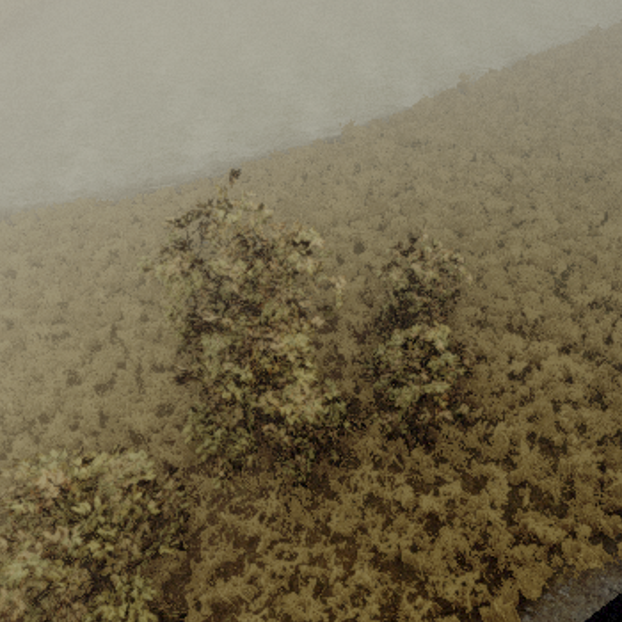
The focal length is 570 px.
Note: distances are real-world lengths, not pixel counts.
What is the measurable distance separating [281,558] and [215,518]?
1569 mm

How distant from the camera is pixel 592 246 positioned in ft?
53.4

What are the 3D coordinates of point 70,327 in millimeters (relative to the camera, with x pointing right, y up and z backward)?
(-6480, -362, -15768)

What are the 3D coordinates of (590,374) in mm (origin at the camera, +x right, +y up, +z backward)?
(6316, -1359, -12920)

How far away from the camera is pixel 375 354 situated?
42.0 ft

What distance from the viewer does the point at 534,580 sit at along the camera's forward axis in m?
10.1

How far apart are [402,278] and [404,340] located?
1340 mm

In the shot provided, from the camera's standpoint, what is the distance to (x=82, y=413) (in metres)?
13.4

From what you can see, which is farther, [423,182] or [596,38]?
[596,38]

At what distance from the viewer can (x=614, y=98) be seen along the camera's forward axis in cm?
2286

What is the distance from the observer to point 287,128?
24393mm

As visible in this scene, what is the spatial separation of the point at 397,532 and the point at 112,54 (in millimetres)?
32381

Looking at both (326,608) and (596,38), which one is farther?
(596,38)

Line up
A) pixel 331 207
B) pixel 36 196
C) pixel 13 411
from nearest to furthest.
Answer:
pixel 13 411, pixel 331 207, pixel 36 196

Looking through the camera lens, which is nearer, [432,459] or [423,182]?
[432,459]

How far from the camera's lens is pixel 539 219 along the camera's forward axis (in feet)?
55.5

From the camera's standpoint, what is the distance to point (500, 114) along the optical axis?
23319mm

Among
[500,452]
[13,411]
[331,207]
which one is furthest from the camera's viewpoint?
[331,207]

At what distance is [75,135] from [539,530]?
23811mm

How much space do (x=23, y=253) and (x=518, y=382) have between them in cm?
1507

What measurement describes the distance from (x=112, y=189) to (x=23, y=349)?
806 centimetres

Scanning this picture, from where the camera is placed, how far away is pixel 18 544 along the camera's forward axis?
343 inches
